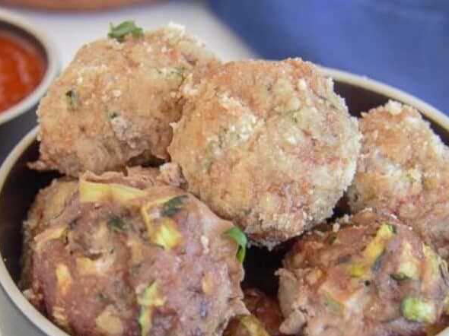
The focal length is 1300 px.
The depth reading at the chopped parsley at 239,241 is 0.267 m.
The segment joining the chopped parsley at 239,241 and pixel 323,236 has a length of 0.025 m.
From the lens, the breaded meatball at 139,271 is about 0.262 m away.
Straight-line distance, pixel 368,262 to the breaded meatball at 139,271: 0.048 m.
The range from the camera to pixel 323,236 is 0.283 m.
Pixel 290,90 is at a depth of 0.284 m.
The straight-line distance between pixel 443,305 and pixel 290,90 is 0.057 m.
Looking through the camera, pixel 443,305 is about 0.273 m away.
